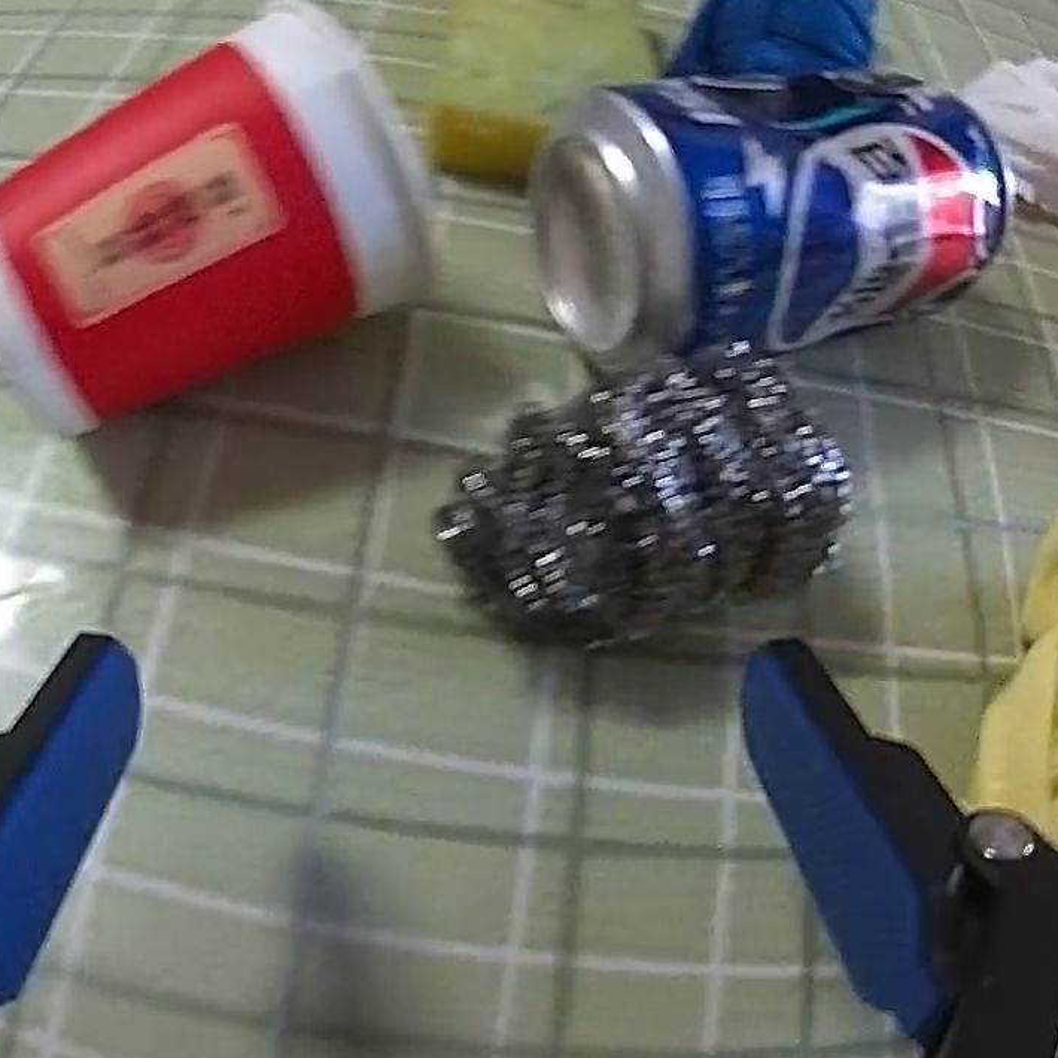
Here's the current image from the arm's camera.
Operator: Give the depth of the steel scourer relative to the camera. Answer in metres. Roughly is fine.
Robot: 0.14 m.
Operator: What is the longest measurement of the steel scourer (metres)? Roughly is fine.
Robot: 0.07 m.
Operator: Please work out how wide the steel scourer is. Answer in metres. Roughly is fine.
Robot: 0.04 m.
